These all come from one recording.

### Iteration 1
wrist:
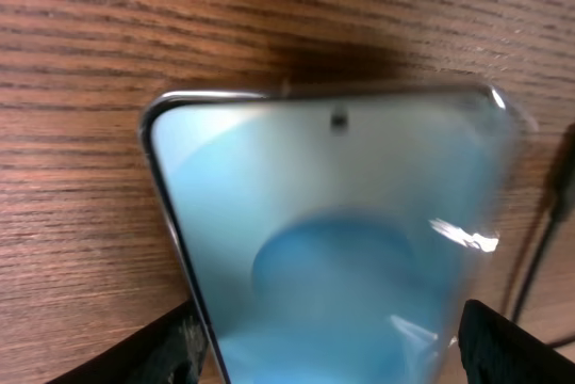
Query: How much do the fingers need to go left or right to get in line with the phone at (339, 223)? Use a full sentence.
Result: The left/right gap between the gripper fingers and the phone at (339, 223) measures 0.1 cm right.

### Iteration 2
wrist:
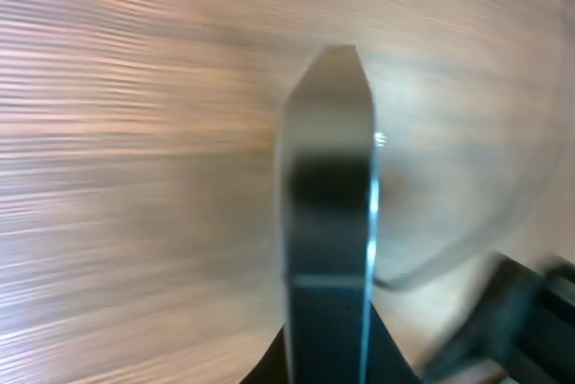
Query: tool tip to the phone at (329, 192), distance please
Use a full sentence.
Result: Measured from the fingertips, the phone at (329, 192) is 5.7 cm away.
